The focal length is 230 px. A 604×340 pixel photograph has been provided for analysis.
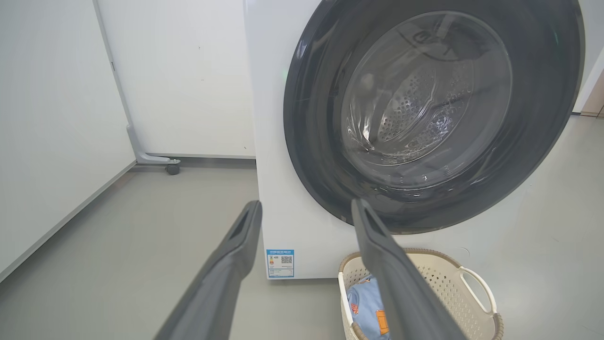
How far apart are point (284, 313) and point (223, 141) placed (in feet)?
2.637

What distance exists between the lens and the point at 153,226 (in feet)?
2.611

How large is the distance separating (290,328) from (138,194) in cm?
84.9

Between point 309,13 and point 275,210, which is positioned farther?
point 275,210

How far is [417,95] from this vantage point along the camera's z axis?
16.49 inches

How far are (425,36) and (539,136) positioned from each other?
26.8 cm

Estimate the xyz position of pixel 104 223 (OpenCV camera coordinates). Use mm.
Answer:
(-706, 140, 800)

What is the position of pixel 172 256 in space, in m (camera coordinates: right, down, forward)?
(-0.392, 0.218, 0.691)

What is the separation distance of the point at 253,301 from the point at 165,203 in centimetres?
58.4

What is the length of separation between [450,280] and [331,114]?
47.4 cm

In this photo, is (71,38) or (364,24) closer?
(364,24)

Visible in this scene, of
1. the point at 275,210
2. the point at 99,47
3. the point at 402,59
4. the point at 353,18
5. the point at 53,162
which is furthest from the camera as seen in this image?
the point at 99,47

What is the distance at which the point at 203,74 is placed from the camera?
3.010ft

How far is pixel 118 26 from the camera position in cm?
81.5

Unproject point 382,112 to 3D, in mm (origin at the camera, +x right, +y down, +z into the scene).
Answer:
(152, -136, 437)

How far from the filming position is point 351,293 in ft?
1.575

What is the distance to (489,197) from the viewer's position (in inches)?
17.40

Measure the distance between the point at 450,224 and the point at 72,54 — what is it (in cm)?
119.8

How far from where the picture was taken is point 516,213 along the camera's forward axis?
531 mm

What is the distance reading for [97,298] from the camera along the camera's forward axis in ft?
1.843

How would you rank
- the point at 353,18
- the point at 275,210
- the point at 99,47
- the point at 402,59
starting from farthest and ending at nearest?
the point at 99,47
the point at 275,210
the point at 402,59
the point at 353,18

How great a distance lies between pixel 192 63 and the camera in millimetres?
894

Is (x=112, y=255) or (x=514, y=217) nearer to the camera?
(x=514, y=217)
